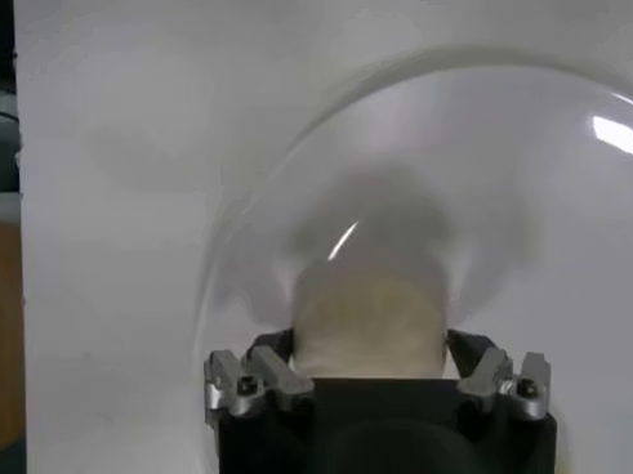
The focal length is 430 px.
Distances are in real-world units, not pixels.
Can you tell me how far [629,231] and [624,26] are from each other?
0.388 feet

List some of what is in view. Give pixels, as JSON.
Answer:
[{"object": "steamed baozi", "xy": [365, 326]}]

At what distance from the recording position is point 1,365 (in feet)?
3.701

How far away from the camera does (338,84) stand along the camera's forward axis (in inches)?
9.43

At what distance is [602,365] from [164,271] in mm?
252

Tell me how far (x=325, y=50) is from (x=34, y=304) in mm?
215

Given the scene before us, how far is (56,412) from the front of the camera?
9.73 inches

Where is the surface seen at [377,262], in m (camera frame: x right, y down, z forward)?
(0.034, 0.014, 0.235)

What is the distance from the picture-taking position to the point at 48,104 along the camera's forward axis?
25.0 centimetres

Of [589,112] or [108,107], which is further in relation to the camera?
[108,107]

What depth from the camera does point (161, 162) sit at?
245mm

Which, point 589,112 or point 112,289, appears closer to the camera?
point 589,112

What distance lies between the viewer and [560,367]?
0.229m

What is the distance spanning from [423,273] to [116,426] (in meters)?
0.191

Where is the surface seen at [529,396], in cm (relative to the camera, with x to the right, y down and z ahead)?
(7.5, 5.6, 14.4)

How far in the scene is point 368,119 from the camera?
0.225 meters

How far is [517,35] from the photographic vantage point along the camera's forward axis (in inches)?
9.21
